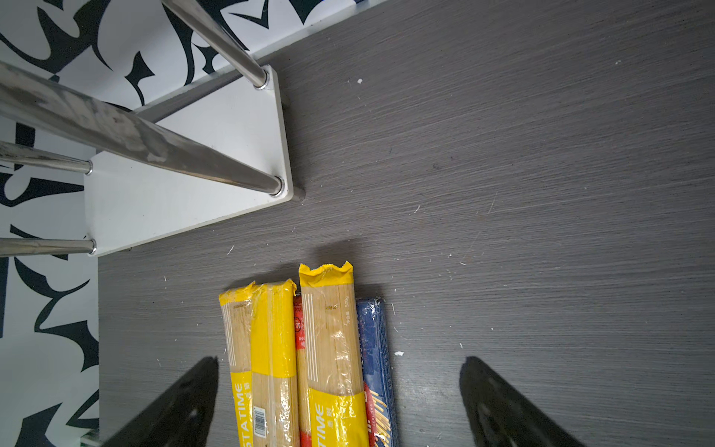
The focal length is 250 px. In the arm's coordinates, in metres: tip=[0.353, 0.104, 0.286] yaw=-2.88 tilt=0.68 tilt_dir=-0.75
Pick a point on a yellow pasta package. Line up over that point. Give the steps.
Yellow pasta package: at (257, 306)
Spot straight below the gripper: (426, 284)
Gap right in the image ~ -0.258 m
Gap up in the image ~ -0.040 m
Image right, in the arm's axes = (cos(yaw), sin(yaw)) = (cos(-2.88), sin(-2.88)) = (-0.966, -0.259)
Image up, in the arm's axes = (-sin(yaw), cos(yaw)) = (0.259, -0.966)
Move = gap right * image right + gap up * image up = -0.258 * (-0.966, -0.259) + (-0.040) * (0.259, -0.966) = (0.239, 0.105) m
Target = tip + move = (0.353, 0.104) + (0.239, 0.105) = (0.592, 0.209) m
Distance to move = sqrt(0.239**2 + 0.105**2) = 0.261 m
Lined up already (within 0.02 m)? 0.261 >= 0.02, so no
